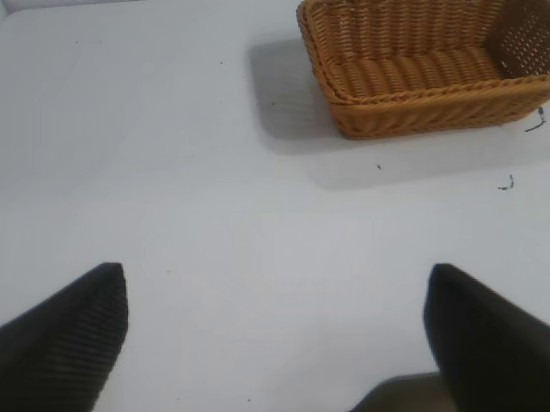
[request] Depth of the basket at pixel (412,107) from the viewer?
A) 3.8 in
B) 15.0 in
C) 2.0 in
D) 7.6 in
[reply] B)
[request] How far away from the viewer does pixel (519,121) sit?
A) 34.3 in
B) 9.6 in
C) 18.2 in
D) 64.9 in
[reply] C)
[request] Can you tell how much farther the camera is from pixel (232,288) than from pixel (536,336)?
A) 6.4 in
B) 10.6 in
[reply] B)
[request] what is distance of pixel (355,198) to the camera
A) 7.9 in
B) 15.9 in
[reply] B)
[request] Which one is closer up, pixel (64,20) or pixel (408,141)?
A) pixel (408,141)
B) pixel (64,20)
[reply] A)
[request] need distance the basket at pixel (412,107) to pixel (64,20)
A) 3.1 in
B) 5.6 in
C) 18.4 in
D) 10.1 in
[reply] C)
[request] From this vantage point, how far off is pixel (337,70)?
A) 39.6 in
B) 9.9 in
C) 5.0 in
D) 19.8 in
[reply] D)
